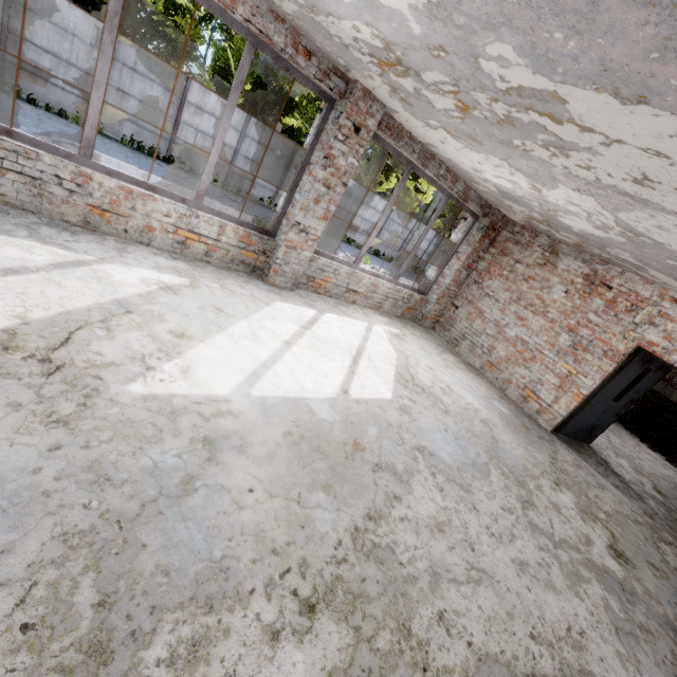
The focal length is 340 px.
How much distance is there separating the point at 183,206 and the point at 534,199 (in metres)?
5.18

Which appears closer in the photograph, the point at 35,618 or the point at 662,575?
the point at 35,618

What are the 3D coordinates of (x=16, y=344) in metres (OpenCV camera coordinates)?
(-2.26, 0.04, 2.37)

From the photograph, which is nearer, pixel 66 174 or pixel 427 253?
pixel 66 174

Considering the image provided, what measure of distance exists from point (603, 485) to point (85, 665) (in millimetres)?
7222

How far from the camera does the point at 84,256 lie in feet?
12.2

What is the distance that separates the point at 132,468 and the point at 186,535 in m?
0.54

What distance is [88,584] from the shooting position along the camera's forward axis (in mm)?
1525

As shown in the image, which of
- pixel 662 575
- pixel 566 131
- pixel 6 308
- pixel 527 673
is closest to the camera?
pixel 527 673

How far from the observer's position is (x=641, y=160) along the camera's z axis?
8.39 ft

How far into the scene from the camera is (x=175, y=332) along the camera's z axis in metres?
3.38

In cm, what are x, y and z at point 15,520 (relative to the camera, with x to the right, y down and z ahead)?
(-151, 85, 158)

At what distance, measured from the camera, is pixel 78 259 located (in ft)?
11.8

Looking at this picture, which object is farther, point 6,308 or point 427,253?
point 427,253

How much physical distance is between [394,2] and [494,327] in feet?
21.9

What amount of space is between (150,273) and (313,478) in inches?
125

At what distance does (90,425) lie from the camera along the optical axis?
2146 millimetres

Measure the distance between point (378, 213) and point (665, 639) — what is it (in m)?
24.3

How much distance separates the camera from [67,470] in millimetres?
1869

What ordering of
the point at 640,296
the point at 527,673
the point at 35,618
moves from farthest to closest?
the point at 640,296 → the point at 527,673 → the point at 35,618

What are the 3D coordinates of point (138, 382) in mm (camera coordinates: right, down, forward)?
(-1556, 341, 2627)

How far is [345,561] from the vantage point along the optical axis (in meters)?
2.24

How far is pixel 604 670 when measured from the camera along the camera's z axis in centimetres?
256
